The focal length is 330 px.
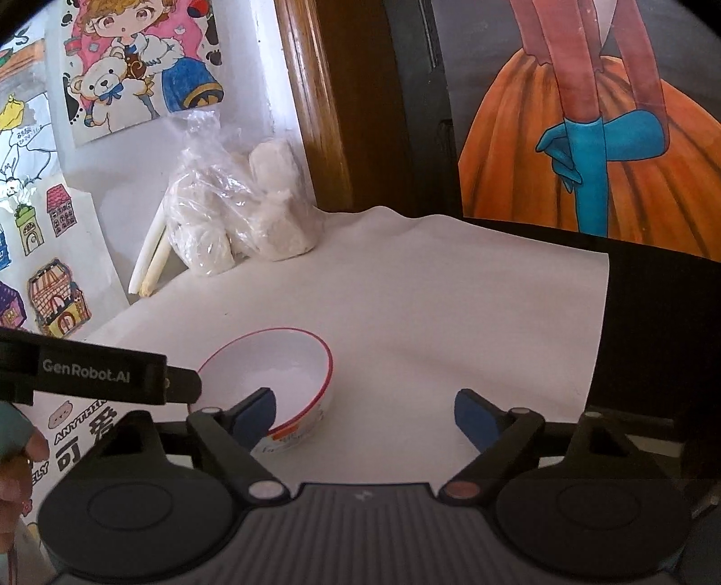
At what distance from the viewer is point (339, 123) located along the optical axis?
0.464 m

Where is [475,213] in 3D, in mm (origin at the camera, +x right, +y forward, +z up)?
(235, 659, 208)

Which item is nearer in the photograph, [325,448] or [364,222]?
[325,448]

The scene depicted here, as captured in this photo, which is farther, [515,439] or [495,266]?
[495,266]

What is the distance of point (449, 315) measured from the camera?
25.7cm

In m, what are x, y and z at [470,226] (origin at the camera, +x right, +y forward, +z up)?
(0.135, 0.399, 0.109)

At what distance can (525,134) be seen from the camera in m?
0.501

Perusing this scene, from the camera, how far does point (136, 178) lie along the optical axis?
360mm

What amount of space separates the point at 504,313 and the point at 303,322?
167mm

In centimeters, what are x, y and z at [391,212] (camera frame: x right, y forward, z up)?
(4.0, 46.8, 14.5)

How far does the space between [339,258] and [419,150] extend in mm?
401

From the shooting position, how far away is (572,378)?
7.03 inches

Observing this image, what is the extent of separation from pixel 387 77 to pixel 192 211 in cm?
44.8

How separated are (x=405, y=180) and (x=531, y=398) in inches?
22.43

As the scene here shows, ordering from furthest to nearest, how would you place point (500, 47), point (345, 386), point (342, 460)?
point (500, 47) → point (345, 386) → point (342, 460)

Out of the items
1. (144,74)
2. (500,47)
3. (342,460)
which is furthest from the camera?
(500,47)

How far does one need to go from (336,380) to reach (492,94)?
0.580 m

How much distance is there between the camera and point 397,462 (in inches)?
6.25

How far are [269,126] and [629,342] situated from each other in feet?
2.749

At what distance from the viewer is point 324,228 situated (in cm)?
47.0

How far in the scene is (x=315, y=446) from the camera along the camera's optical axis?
0.177 metres

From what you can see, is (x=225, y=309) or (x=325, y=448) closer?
(x=325, y=448)

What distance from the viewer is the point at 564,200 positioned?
527mm
